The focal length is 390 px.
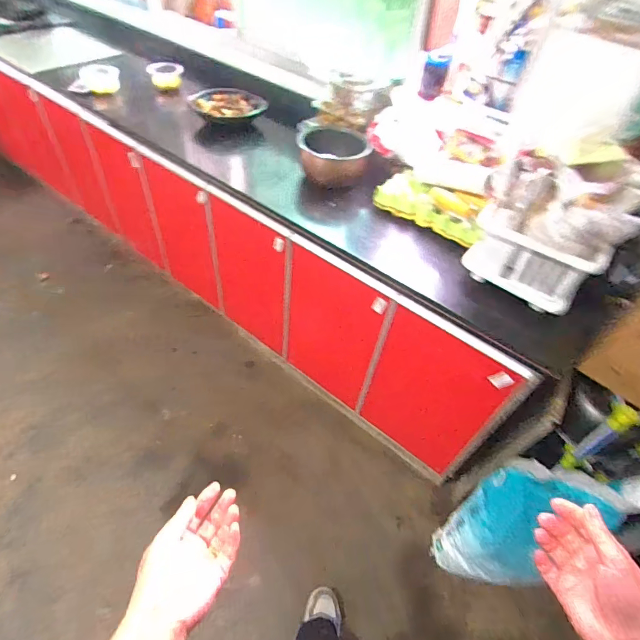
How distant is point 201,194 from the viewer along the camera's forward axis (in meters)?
1.24

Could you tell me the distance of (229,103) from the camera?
1.37 meters

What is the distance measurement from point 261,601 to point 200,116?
1519 mm

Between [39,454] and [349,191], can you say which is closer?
[349,191]

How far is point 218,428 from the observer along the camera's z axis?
1.43 metres

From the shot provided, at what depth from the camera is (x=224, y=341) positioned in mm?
1664

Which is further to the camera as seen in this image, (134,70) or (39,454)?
(134,70)

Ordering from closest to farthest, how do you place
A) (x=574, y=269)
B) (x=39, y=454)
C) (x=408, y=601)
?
1. (x=574, y=269)
2. (x=408, y=601)
3. (x=39, y=454)

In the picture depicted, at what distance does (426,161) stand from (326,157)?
0.28 meters

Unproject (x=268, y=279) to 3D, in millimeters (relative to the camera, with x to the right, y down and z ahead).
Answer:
(-211, -165, 1615)

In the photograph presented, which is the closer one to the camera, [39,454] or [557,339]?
[557,339]

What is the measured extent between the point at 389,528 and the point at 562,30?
56.53 inches

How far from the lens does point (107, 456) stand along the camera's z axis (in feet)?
4.50

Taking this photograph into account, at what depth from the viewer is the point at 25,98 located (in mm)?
1678

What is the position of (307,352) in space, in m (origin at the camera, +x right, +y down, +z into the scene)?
(-0.050, 0.128, 1.574)

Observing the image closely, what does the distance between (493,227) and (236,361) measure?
3.614 feet

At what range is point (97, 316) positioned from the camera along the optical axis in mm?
1846

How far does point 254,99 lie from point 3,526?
1.55 m

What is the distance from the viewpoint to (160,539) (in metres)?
0.37

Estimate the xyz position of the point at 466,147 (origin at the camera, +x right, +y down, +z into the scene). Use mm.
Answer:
(379, -447, 1025)

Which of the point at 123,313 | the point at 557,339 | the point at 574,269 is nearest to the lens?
the point at 574,269

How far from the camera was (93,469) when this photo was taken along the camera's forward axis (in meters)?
1.33

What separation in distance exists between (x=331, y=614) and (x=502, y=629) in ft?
1.61
